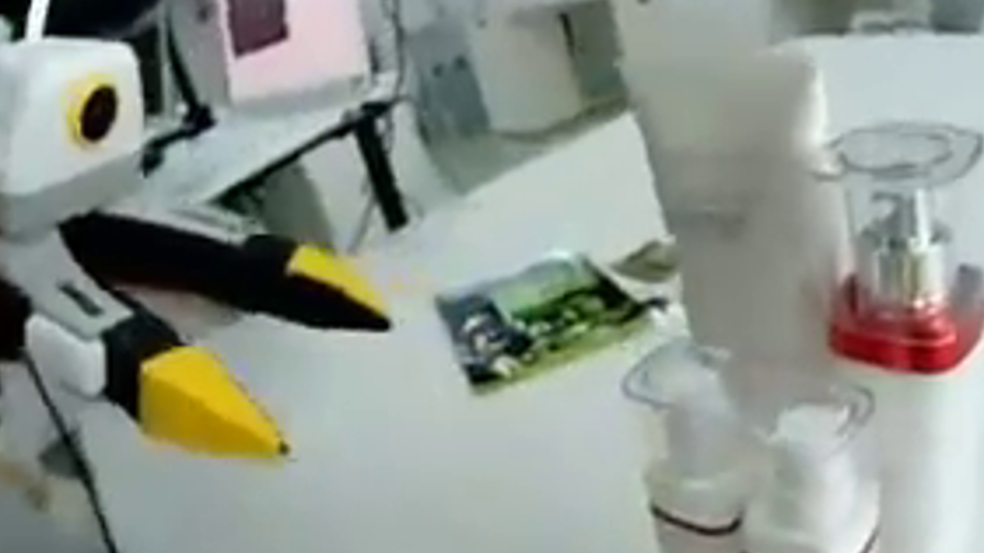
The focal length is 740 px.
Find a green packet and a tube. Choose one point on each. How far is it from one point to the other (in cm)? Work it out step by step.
Green packet: pixel (548, 302), depth ~ 51.2 cm
Tube: pixel (733, 204), depth ~ 19.5 cm
Difference in the image plane ~ 5.9 cm
Depth difference = 51.2 - 19.5 = 31.7 cm
Distance = sqrt(difference in the image plane**2 + depth difference**2) = sqrt(5.9**2 + 31.7**2) = 32.2 cm
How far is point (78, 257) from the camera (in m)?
0.250
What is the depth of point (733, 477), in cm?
17.5
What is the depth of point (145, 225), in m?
0.262
